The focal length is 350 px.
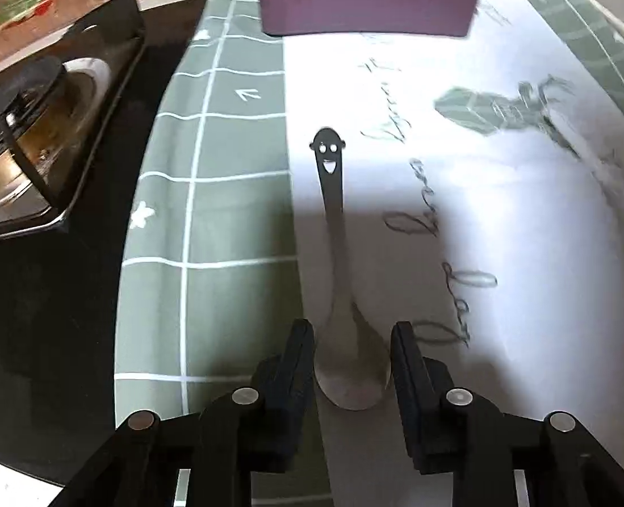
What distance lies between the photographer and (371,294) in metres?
0.139

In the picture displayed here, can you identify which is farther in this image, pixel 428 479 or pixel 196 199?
pixel 196 199

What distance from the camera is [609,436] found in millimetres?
98

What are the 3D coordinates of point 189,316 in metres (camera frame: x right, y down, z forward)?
(-0.050, 0.025, 0.133)

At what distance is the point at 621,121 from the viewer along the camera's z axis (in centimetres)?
19.8

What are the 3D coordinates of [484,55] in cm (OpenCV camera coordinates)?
(13.9, -16.4, 22.9)

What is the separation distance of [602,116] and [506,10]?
18.6cm

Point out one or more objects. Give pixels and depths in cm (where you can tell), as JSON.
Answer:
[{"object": "gas stove", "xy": [25, 137]}, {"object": "metal spoon", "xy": [342, 308], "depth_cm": 13.6}]

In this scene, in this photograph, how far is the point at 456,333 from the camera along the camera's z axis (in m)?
0.130

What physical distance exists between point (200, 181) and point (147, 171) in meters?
0.030

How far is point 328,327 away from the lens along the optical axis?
13.2 cm

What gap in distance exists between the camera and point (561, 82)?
0.713 feet

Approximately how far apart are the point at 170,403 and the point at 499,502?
0.365ft

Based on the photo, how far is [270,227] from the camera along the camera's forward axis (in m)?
0.154

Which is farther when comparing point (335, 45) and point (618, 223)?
point (335, 45)

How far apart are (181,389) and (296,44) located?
0.240 metres

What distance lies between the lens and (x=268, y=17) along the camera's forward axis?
0.223 meters

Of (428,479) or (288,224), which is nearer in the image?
(428,479)
